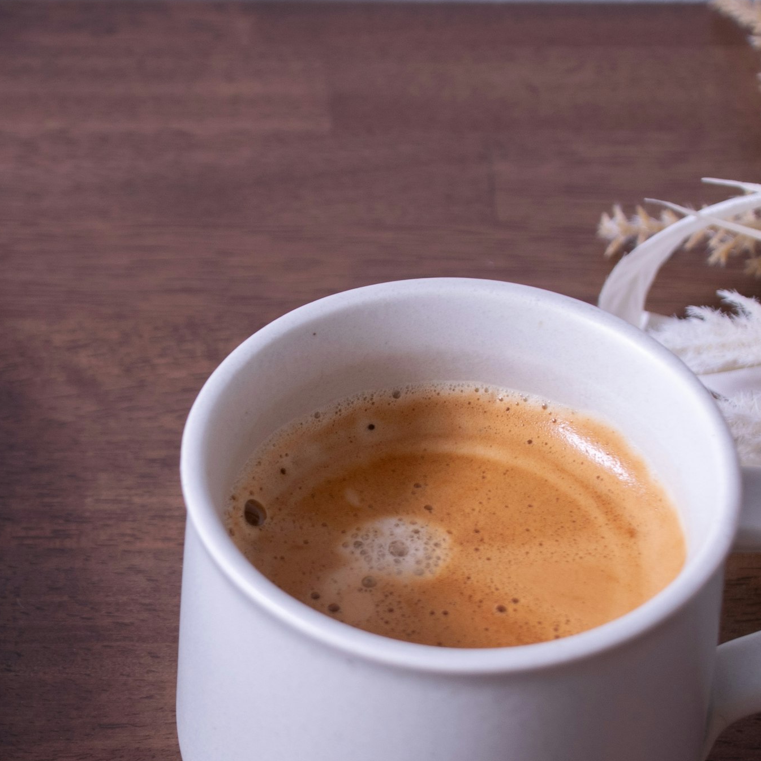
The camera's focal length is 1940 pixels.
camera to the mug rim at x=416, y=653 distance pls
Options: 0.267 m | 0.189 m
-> 0.267 m
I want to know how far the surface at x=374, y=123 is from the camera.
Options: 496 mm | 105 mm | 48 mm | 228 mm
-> 496 mm
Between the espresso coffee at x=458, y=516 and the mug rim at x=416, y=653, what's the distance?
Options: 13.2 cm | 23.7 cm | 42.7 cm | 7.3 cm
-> 7.3 cm
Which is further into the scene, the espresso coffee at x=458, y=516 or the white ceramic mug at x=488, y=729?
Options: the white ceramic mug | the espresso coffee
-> the espresso coffee
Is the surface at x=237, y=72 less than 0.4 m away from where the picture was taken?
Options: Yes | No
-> No
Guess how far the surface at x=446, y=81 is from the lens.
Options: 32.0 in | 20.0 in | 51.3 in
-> 20.0 in
